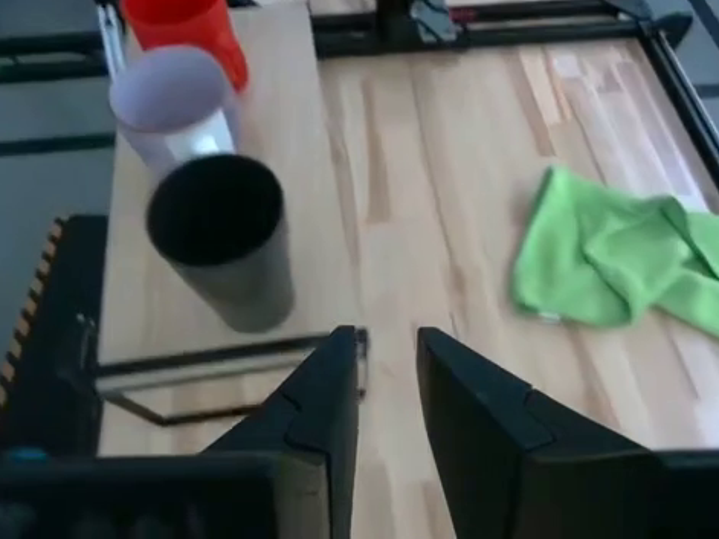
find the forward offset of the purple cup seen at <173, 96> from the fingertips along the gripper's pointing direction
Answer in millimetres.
roughly 312 mm
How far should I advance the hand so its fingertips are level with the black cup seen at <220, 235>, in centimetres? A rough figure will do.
roughly 22 cm
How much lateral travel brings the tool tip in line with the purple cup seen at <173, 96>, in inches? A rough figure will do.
left 6 in
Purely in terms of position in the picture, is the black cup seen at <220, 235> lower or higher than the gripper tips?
higher
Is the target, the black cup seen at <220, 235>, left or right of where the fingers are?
left
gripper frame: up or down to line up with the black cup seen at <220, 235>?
down
